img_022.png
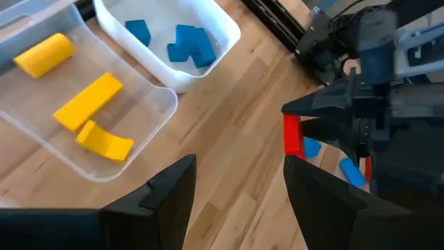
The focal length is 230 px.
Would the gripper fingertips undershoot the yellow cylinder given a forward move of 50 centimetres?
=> No
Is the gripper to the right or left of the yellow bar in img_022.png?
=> Right
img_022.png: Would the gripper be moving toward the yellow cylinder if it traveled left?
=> Yes
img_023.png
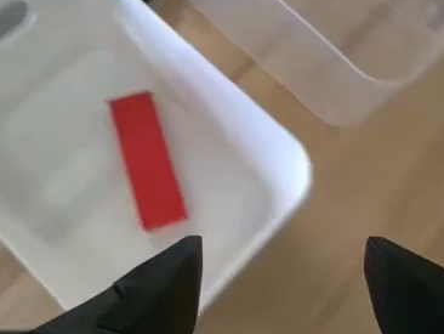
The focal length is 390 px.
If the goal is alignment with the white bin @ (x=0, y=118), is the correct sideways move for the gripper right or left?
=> Left
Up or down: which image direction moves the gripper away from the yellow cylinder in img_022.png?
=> Down
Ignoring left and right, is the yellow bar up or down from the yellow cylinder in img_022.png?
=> Down
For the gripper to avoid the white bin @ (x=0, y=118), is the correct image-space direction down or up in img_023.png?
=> Down
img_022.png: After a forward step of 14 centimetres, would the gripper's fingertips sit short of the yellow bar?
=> Yes
